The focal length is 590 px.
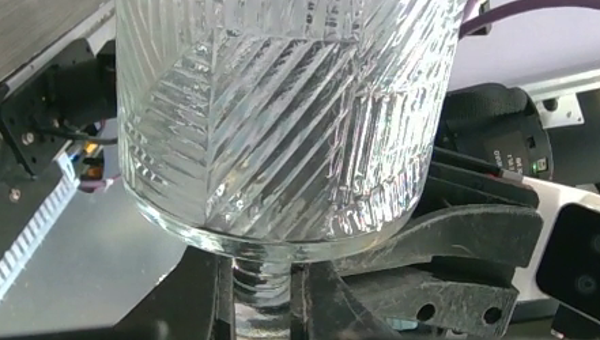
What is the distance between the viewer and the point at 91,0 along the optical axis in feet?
2.34

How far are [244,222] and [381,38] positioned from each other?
1.51 inches

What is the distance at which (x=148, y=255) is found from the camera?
28.55 inches

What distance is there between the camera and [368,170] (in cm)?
10.2

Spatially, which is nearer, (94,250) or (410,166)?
(410,166)

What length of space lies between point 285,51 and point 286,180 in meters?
0.02

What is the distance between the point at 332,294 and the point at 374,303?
105 mm

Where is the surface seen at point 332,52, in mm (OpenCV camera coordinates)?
(5, -18, 89)

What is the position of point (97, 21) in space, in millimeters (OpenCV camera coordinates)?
(-251, -184, 715)

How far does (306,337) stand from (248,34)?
0.04 metres

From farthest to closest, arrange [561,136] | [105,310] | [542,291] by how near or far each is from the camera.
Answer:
[561,136] → [105,310] → [542,291]

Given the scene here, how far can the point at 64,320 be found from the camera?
1.750 feet

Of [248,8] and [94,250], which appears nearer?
[248,8]

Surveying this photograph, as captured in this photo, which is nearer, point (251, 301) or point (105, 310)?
point (251, 301)

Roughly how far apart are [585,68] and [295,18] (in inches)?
34.89

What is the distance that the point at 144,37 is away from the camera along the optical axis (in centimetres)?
9.4

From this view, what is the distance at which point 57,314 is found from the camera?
0.53 meters

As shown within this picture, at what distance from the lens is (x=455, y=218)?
0.684ft

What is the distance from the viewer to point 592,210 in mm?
244

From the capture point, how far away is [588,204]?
24.8 centimetres

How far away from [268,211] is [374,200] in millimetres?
20

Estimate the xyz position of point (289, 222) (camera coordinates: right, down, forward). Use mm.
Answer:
(-2, 9, 102)

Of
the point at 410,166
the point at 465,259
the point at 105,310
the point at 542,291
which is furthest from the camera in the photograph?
the point at 105,310
